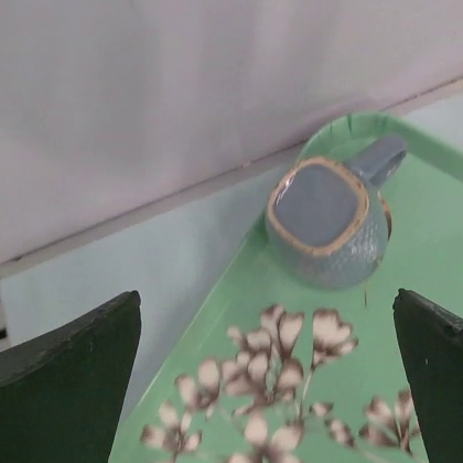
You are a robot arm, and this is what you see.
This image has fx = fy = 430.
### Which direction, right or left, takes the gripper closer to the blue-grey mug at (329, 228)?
Right.

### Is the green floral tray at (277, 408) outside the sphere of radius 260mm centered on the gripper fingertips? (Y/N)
N.

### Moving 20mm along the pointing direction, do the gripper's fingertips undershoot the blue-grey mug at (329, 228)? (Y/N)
Y.

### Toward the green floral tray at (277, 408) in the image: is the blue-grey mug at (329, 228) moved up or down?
Down.

